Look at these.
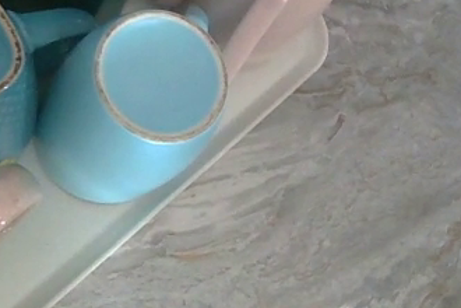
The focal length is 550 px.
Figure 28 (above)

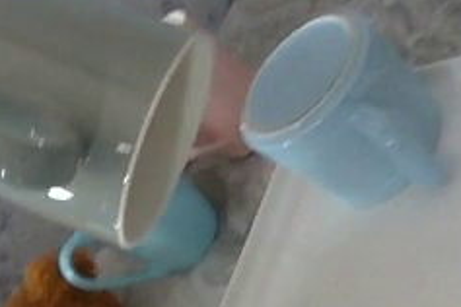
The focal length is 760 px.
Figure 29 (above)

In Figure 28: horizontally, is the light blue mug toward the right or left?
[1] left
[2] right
1
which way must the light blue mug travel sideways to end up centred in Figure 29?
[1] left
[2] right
1
